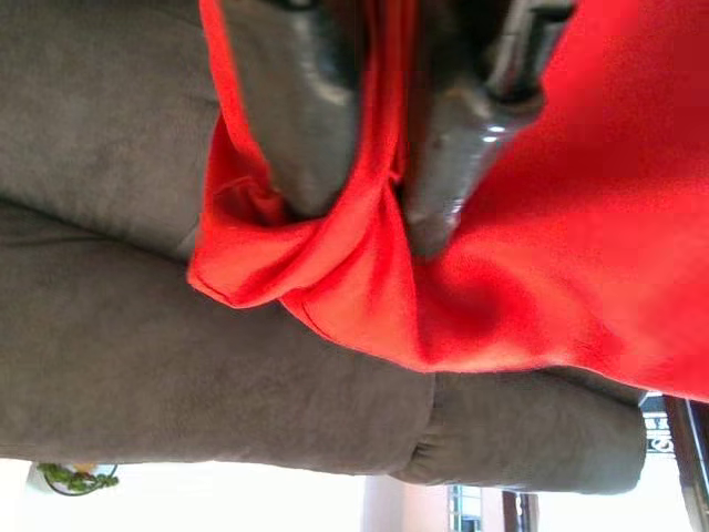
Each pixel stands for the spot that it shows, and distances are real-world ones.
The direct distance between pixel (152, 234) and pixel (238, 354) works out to 15.2 cm.
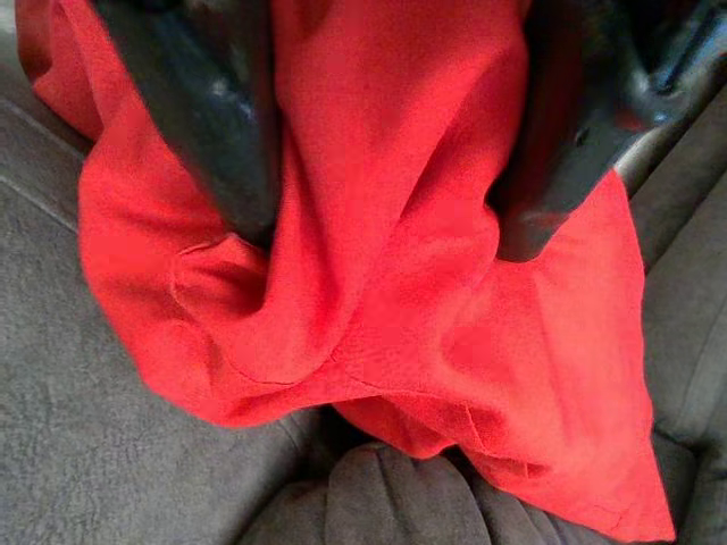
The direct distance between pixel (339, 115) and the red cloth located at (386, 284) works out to 3.0 cm.
